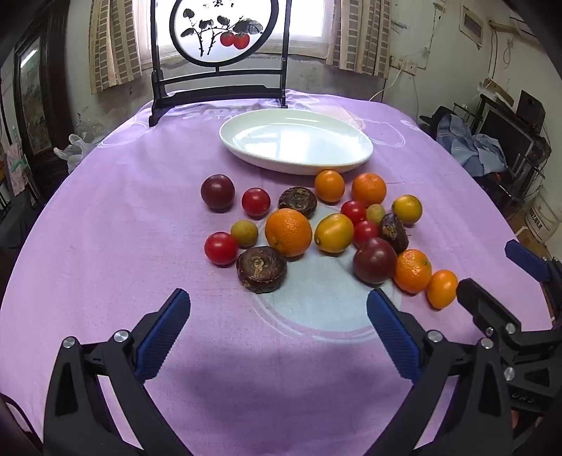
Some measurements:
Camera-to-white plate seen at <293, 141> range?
0.359 meters
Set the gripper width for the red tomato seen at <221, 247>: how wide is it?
0.030 meters
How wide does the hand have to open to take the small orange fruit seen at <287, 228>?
0.044 meters
